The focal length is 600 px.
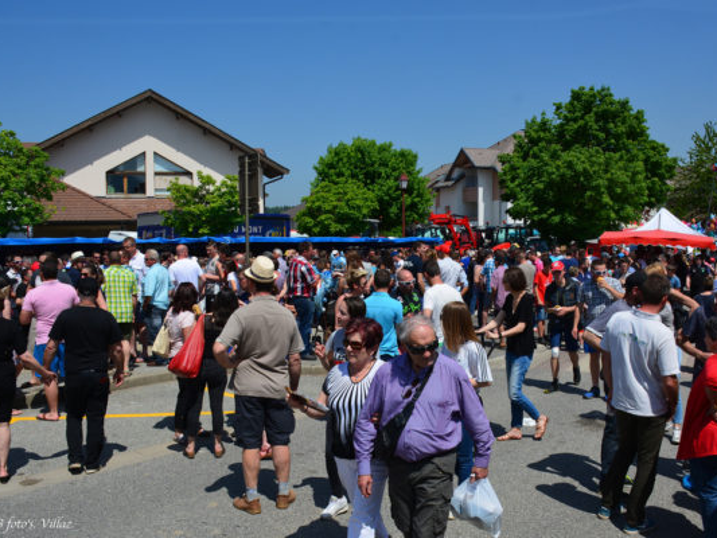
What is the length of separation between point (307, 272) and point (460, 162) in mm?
52482

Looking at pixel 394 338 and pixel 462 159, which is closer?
pixel 394 338

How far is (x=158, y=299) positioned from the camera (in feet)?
32.0

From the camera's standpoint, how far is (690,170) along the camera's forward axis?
44.0m

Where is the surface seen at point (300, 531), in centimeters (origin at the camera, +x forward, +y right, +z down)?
(436, -42, 193)

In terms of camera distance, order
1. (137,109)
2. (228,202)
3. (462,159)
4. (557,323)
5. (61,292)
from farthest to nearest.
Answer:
1. (462,159)
2. (137,109)
3. (228,202)
4. (557,323)
5. (61,292)

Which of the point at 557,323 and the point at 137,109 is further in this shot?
the point at 137,109

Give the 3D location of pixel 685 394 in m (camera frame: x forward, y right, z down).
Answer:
(8.09, 4.46, 1.72)

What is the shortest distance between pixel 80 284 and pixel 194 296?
1168mm

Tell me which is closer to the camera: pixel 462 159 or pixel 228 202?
pixel 228 202

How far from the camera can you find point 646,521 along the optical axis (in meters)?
4.38

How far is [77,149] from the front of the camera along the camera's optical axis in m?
33.8

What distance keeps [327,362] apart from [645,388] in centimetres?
237

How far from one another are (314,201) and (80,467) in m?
37.3

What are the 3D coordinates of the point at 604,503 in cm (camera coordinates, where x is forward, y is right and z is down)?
(456, 189, 180)

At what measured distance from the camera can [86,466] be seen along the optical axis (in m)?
5.57

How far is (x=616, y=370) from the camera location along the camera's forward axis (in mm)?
4372

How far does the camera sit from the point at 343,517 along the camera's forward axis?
462 cm

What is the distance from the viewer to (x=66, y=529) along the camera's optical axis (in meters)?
4.43

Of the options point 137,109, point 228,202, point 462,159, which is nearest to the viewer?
point 228,202

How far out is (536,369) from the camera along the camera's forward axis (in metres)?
10.2

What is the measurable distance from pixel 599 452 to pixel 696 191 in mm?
43615

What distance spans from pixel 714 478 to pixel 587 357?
7487 mm
